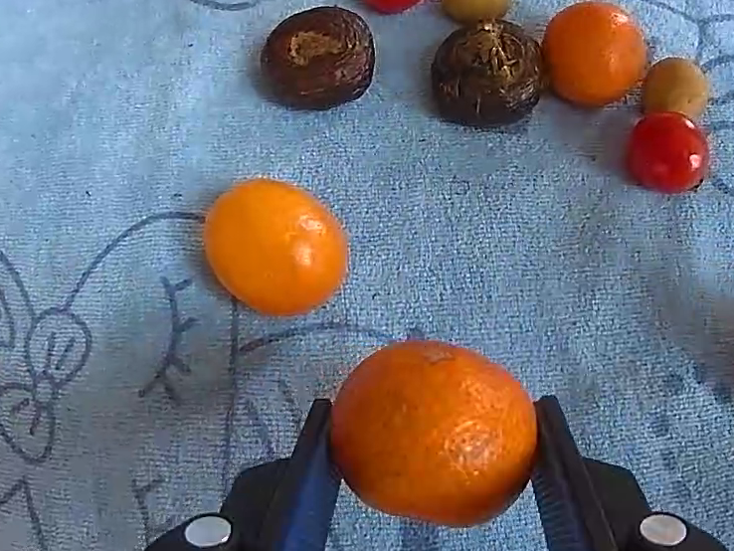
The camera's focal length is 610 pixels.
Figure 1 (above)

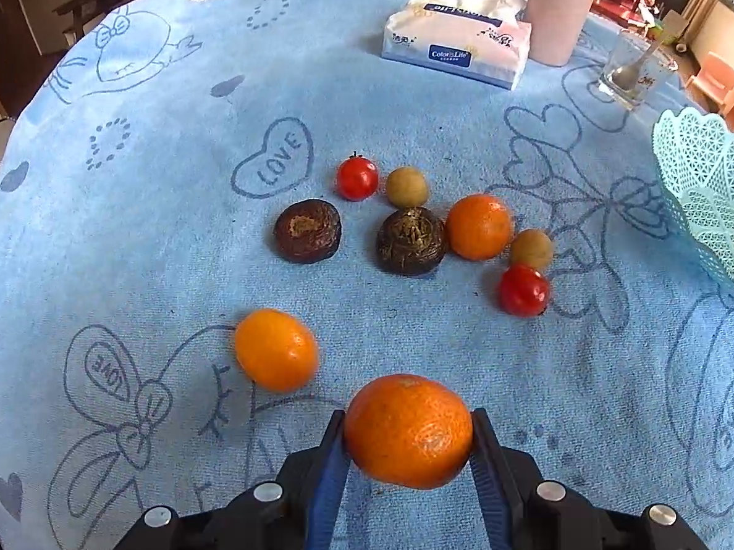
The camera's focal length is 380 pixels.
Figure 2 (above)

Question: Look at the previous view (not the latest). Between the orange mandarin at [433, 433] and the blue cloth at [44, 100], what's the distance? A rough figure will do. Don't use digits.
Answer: Twenty-one centimetres.

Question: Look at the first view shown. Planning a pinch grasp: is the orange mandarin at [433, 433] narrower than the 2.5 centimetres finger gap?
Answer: No.

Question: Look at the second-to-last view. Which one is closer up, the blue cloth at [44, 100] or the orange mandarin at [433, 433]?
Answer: The orange mandarin.

